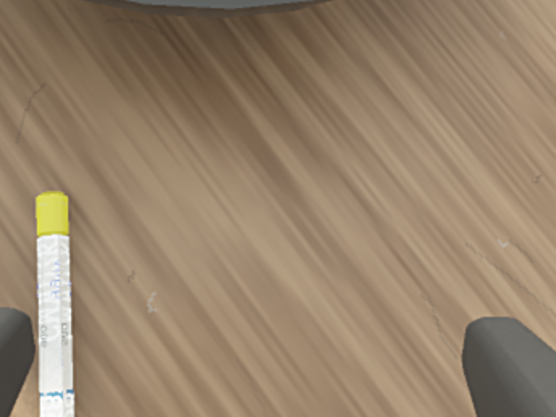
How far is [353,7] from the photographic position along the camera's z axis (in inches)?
7.69

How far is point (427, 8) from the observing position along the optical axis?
0.654 ft

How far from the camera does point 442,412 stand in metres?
0.173

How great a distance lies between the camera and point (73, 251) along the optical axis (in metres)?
0.167

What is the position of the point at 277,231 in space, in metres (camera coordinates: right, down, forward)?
(0.000, 0.006, 0.177)

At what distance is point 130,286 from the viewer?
0.167 meters

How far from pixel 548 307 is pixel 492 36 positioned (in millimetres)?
84

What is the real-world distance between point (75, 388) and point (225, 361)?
0.121 ft

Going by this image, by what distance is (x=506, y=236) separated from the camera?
0.187 m

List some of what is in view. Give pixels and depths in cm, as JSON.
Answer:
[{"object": "pencil", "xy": [55, 338], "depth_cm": 15.5}]

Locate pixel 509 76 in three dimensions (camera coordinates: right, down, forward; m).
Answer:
(0.072, -0.041, 0.199)

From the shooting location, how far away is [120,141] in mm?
175

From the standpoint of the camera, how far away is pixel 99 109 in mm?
176
